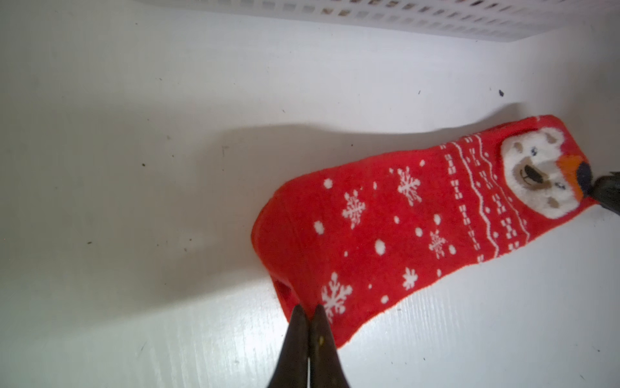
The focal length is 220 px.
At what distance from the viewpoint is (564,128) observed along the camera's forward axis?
0.574 ft

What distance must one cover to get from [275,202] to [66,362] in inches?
4.89

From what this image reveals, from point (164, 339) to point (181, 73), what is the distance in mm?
134

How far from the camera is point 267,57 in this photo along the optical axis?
12.9cm

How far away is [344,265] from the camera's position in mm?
120

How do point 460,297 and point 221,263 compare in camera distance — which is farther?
point 460,297

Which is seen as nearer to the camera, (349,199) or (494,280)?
(349,199)

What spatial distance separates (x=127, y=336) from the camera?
0.367 ft

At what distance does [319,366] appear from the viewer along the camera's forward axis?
6.3 cm

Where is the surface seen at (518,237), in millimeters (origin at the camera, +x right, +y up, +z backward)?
(157, -32, -162)

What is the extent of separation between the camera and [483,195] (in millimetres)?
157

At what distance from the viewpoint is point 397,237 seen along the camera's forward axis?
0.134 meters

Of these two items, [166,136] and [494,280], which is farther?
[494,280]

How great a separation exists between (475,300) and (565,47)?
235 mm

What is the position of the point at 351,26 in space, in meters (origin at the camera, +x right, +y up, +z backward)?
(0.028, 0.102, -0.142)

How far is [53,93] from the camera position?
10.3 cm

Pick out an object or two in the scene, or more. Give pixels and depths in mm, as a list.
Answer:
- red sock (402, 228): 136 mm

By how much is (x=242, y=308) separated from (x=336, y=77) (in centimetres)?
14.6
